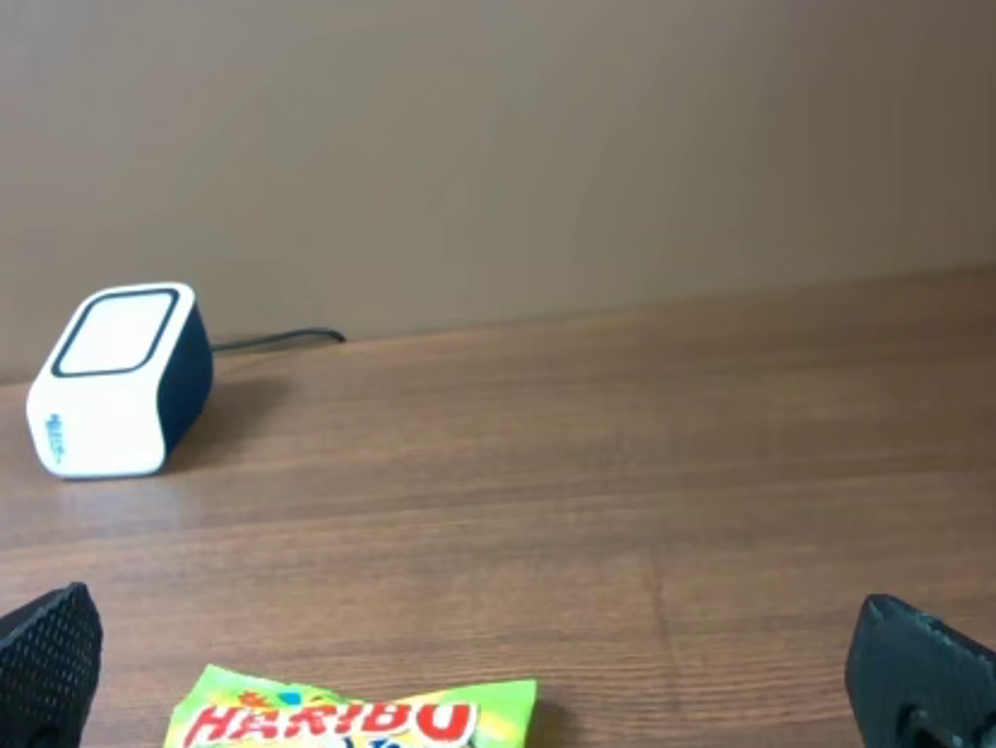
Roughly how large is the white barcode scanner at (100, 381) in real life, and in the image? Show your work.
Actual span ≈ 11.0 cm
Edges: (37, 381), (212, 381)
Span in the image = 212 - 37 = 175 px
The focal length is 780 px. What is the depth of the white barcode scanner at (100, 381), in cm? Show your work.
Depth = focal length * actual span / span in the image = 780 * 11.0 / 175 = 49.0 cm
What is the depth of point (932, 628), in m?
0.080
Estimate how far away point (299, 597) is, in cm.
37.3
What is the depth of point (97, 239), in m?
0.615
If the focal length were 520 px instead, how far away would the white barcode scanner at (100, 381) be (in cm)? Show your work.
Depth = focal length * actual span / span in the image = 520 * 11.0 / 175 = 32.7 cm
